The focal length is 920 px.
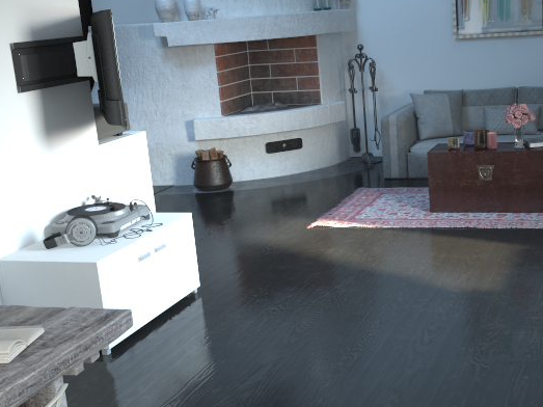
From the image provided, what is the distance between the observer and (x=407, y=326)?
4833 mm

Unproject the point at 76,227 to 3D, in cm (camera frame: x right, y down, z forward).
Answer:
(-103, 13, 504)

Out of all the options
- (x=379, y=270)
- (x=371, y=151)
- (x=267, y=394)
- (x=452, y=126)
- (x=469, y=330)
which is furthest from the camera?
(x=371, y=151)

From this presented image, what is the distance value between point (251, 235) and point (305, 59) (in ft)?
10.2

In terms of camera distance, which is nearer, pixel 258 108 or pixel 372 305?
pixel 372 305

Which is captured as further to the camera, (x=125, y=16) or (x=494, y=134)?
(x=125, y=16)

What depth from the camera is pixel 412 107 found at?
9.20m

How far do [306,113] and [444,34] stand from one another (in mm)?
1692

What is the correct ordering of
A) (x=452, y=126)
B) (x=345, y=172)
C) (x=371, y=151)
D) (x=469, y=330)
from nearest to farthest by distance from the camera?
(x=469, y=330), (x=452, y=126), (x=345, y=172), (x=371, y=151)

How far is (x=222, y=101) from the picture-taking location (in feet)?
30.4

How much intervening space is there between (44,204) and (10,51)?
33.6 inches

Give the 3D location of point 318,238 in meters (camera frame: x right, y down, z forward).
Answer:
(0.35, 0.26, 6.85)

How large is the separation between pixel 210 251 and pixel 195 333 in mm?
1734

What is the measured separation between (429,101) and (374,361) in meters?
4.94

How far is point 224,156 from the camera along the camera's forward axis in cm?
913

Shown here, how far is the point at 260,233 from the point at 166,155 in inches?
101

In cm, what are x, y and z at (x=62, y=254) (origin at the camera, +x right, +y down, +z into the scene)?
(-109, 27, 494)

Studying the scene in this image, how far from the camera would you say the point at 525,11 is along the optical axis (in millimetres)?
9213

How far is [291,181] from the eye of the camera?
919 centimetres

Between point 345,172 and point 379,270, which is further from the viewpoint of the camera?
point 345,172

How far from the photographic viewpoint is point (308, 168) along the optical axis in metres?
9.67

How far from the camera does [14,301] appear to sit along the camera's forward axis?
4979 millimetres

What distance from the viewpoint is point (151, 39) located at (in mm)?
9307
